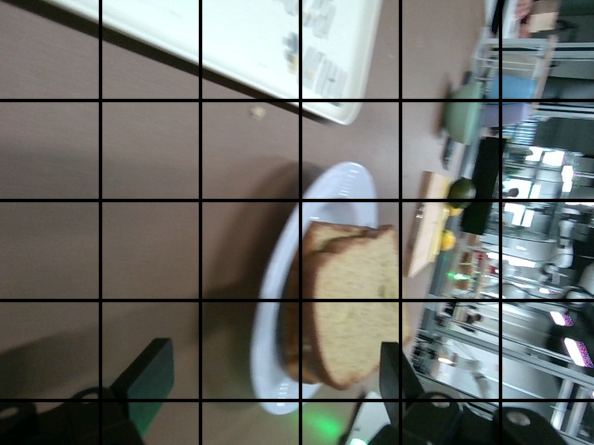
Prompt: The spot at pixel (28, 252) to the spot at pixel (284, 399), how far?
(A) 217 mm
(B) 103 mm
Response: A

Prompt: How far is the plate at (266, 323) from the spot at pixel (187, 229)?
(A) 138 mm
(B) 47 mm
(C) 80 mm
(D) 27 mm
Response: C

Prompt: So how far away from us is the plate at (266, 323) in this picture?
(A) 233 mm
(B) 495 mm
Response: A

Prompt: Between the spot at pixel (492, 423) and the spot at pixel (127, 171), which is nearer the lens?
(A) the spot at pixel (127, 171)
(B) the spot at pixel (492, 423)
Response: B

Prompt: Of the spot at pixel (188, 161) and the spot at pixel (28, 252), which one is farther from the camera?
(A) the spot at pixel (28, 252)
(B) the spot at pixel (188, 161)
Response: B

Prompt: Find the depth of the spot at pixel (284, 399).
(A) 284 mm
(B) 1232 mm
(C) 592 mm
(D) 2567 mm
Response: A

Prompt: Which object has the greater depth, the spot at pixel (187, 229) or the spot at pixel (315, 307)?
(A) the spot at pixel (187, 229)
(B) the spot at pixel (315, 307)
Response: B

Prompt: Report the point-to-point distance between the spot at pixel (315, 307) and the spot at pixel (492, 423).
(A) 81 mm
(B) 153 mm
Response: B

